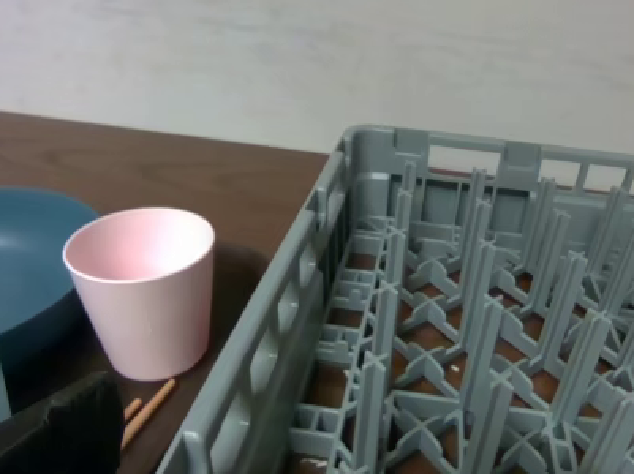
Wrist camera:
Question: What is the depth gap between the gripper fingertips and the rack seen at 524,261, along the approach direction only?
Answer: The rack seen at 524,261 is 32.0 centimetres ahead.

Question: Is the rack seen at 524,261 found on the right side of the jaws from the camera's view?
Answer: yes

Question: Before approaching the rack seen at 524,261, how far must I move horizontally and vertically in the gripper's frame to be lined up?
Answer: The gripper should go 11.3 centimetres right and 14.0 centimetres down.

